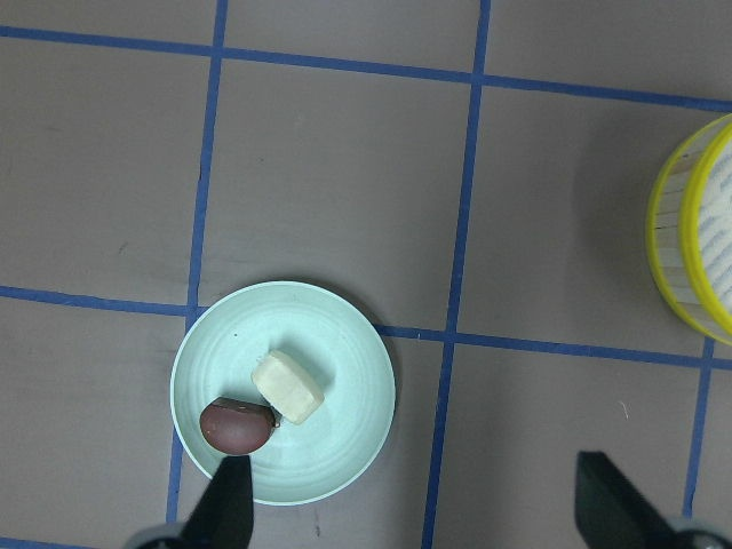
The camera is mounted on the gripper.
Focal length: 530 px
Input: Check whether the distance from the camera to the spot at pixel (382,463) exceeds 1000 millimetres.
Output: No.
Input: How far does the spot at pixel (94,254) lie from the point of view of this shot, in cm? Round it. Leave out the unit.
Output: 50
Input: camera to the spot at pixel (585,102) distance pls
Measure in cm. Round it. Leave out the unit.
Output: 49
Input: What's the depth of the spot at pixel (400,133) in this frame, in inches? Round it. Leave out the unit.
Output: 19
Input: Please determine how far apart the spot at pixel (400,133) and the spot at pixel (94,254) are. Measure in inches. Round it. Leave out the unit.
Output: 12
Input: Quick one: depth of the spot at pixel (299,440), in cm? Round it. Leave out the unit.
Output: 50
